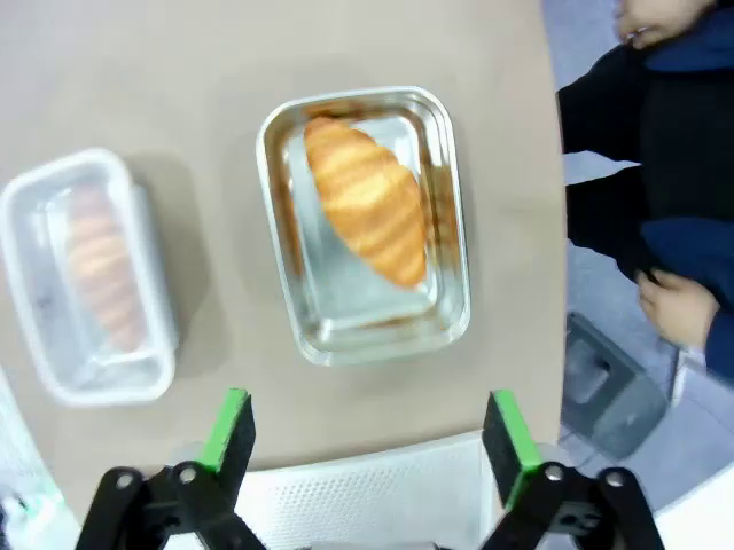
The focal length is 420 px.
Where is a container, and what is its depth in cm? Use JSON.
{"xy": [379, 345], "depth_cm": 30.6}
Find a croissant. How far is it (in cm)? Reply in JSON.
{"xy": [367, 201], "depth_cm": 27.2}
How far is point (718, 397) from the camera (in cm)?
157.3
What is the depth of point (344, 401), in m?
0.363
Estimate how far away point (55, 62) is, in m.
0.258
